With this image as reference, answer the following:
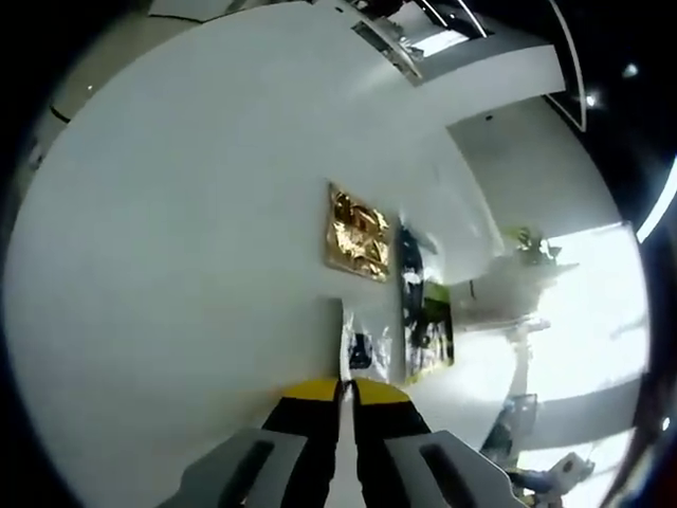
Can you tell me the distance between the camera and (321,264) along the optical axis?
0.135 meters

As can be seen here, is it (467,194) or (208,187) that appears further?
(467,194)

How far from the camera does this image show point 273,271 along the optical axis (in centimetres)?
11.2

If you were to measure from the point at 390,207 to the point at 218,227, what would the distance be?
163mm

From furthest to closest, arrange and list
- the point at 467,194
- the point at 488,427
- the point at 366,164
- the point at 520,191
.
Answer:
1. the point at 520,191
2. the point at 467,194
3. the point at 488,427
4. the point at 366,164

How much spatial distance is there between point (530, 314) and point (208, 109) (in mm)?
358

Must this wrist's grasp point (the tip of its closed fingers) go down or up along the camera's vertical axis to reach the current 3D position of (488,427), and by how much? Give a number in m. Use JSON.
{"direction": "down", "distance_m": 0.386}

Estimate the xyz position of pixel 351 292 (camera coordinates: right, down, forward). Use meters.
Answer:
(0.002, 0.011, 0.150)

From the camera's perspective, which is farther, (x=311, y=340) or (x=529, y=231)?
(x=529, y=231)

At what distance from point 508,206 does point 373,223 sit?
2.754 m

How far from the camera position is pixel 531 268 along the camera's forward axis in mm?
193

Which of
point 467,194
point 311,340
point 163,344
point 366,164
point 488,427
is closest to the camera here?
point 163,344

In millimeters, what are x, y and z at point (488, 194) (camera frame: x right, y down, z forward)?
(1719, -1014, 2239)

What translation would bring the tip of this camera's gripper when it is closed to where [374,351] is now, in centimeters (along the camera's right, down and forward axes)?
(2.1, 0.4, 2.9)

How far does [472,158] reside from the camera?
2372mm

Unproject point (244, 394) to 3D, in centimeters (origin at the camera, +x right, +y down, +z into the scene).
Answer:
(-4.9, 5.5, 8.6)

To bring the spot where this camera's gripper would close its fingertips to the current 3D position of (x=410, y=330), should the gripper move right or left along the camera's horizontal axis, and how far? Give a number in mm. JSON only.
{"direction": "right", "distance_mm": 57}

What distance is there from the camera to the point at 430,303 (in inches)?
8.68

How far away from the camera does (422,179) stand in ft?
1.000

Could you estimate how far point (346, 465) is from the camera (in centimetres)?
11.4

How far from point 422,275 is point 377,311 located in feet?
0.263

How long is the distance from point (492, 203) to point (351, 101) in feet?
8.926

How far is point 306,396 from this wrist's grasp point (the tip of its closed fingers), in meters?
0.040

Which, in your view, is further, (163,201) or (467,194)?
(467,194)

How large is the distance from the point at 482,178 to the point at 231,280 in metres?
3.080

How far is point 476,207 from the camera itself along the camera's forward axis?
0.698 metres

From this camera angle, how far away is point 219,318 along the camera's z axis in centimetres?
8.7
